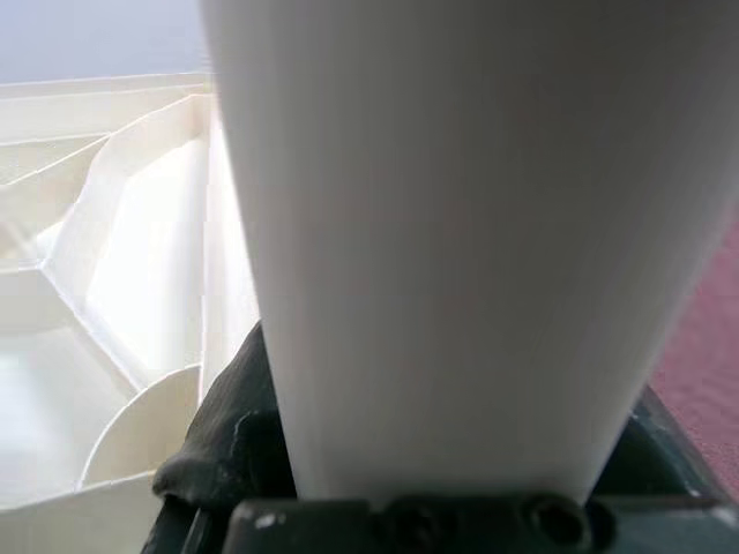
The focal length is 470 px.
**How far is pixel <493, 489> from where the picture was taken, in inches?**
About 2.6 inches

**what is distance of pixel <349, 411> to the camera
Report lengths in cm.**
About 6.5 centimetres

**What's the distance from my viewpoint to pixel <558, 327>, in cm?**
About 5.5 centimetres

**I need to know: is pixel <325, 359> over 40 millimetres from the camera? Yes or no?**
Yes

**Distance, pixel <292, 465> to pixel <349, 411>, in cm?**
About 1.2 centimetres

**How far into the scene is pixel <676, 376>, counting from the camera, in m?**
About 0.225 metres

